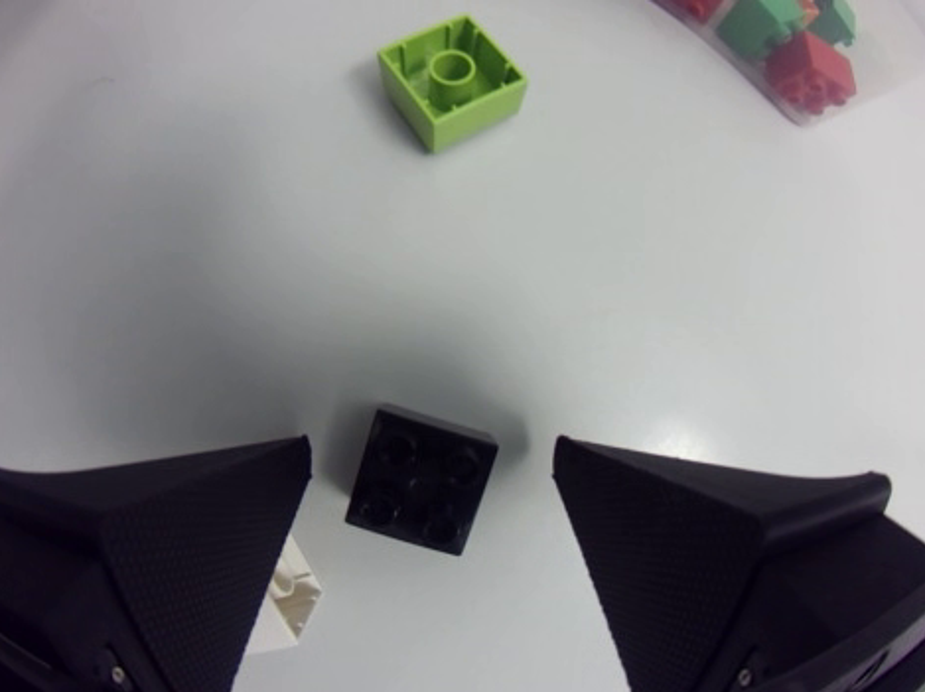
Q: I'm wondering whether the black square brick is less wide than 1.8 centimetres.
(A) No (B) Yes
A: A
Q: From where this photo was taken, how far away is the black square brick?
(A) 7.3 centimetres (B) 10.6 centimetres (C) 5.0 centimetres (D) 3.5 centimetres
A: B
